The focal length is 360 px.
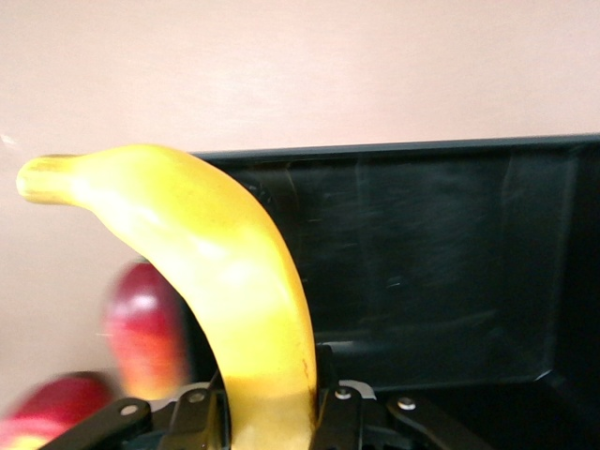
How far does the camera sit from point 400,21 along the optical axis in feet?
0.88

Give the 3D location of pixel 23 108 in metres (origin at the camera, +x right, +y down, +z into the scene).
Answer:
(-0.213, -0.092, 0.275)

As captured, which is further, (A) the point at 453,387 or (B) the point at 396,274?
(A) the point at 453,387

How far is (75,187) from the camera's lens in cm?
10.1

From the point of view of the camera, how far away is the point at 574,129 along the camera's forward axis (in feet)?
0.96

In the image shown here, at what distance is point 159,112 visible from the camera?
0.28 m

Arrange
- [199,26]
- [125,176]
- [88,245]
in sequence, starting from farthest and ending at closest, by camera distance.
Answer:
[88,245]
[199,26]
[125,176]

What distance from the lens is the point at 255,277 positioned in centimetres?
10.1

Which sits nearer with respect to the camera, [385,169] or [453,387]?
[385,169]

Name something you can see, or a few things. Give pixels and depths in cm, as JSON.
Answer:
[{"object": "banana", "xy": [235, 292], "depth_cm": 10.1}]

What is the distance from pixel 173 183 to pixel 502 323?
33.7cm

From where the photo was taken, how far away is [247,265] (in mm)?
100

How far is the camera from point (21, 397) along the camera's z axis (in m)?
0.34

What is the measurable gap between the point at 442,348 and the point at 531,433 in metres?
0.09

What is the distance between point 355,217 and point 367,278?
56mm

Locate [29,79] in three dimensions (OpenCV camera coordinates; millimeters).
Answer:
(-205, -112, 270)

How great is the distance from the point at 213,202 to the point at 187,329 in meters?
0.20

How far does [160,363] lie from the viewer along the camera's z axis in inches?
10.74
